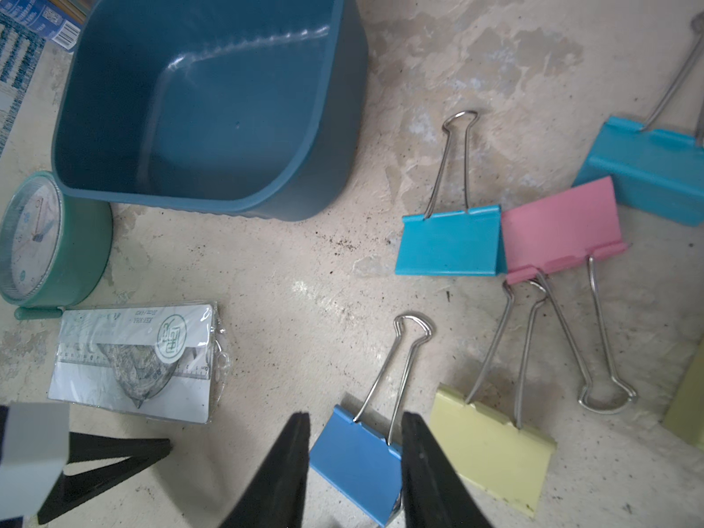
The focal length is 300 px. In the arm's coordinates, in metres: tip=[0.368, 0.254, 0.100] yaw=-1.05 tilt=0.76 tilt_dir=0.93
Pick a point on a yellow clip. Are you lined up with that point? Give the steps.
Yellow clip: pixel (491, 446)
Going straight down, the gripper lands at: (408, 389)
Gap right in the image ≈ 0.042 m
Gap up in the image ≈ -0.017 m
Image right, in the arm's axes = (cos(yaw), sin(yaw)) = (cos(-1.05), sin(-1.05)) = (0.498, -0.867)
Image up, in the arm's axes = (-sin(yaw), cos(yaw)) = (0.867, 0.498)
Move = gap right × image right + gap up × image up = 0.042 × (0.498, -0.867) + (-0.017) × (0.867, 0.498) = (0.006, -0.045) m
Goal = tip + move = (0.368, 0.254) + (0.006, -0.045) = (0.374, 0.209) m
Length of the move = √(0.006² + (-0.045)²) = 0.045 m
Lined up (within 0.02 m)? 0.045 ≥ 0.02, so no
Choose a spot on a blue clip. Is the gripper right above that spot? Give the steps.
Blue clip: pixel (363, 455)
Going straight down, the gripper lands at: (408, 389)
Gap right in the image ≈ -0.024 m
Gap up in the image ≈ -0.032 m
Image right, in the arm's axes = (cos(yaw), sin(yaw)) = (cos(-1.05), sin(-1.05)) = (0.498, -0.867)
Image up, in the arm's axes = (-sin(yaw), cos(yaw)) = (0.867, 0.498)
Move = gap right × image right + gap up × image up = -0.024 × (0.498, -0.867) + (-0.032) × (0.867, 0.498) = (-0.040, 0.005) m
Goal = tip + move = (0.368, 0.254) + (-0.040, 0.005) = (0.328, 0.259) m
Length of the move = √((-0.040)² + 0.005²) = 0.040 m
Lined up (within 0.02 m)? 0.040 ≥ 0.02, so no
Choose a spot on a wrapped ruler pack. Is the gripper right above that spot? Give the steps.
Wrapped ruler pack: pixel (132, 367)
Going straight down, the gripper lands at: (408, 389)
Gap right in the image ≈ -0.246 m
Gap up in the image ≈ 0.001 m
Image right, in the arm's axes = (cos(yaw), sin(yaw)) = (cos(-1.05), sin(-1.05)) = (0.498, -0.867)
Image up, in the arm's axes = (-sin(yaw), cos(yaw)) = (0.867, 0.498)
Move = gap right × image right + gap up × image up = -0.246 × (0.498, -0.867) + 0.001 × (0.867, 0.498) = (-0.122, 0.214) m
Goal = tip + move = (0.368, 0.254) + (-0.122, 0.214) = (0.246, 0.468) m
Length of the move = √((-0.122)² + 0.214²) = 0.246 m
Lined up (within 0.02 m)? 0.246 ≥ 0.02, so no
